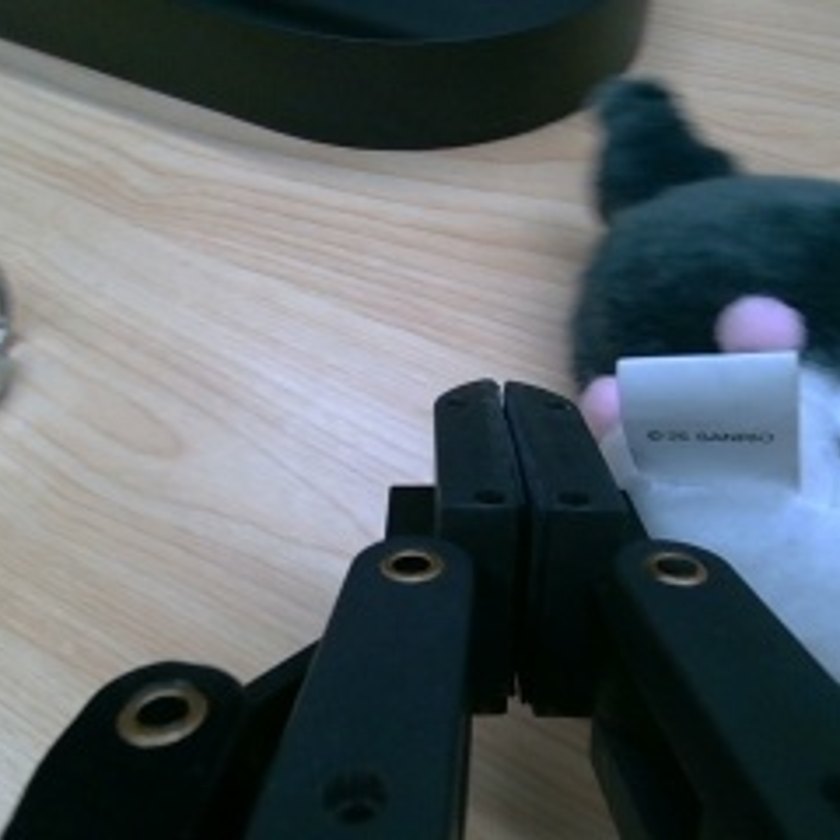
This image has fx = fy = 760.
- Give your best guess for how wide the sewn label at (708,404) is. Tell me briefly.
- roughly 1.5 cm
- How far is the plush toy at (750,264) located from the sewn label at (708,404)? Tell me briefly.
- roughly 4.6 cm
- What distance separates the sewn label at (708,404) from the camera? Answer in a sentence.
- I'd say 8.9 cm.
